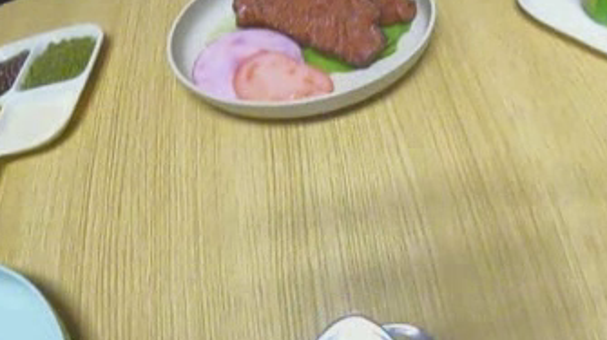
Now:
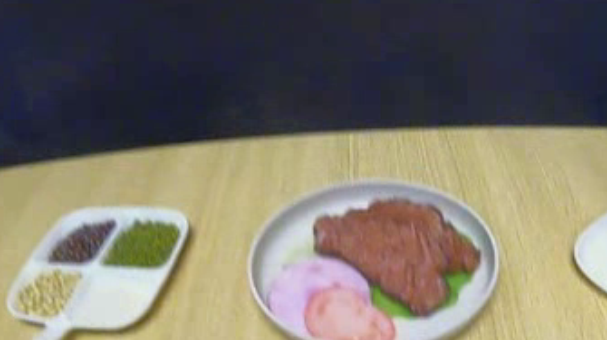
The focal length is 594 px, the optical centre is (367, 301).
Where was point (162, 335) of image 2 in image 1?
[89, 139]
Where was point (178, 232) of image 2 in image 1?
[93, 41]
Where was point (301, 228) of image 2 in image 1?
[220, 8]
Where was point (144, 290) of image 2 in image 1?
[64, 101]
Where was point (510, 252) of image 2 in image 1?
[447, 1]
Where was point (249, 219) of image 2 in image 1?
[165, 13]
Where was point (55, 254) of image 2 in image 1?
out of view
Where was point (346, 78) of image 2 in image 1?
out of view
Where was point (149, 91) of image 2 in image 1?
out of view
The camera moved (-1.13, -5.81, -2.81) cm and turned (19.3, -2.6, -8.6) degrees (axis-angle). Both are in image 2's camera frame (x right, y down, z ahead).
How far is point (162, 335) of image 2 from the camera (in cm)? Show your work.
In image 1: (89, 139)
Lens distortion: too large to triangulate
Depth by eye ≈ 47.0 cm
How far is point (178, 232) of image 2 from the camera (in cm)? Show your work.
In image 1: (93, 41)
Lens distortion: too large to triangulate
Depth by eye ≈ 55.1 cm
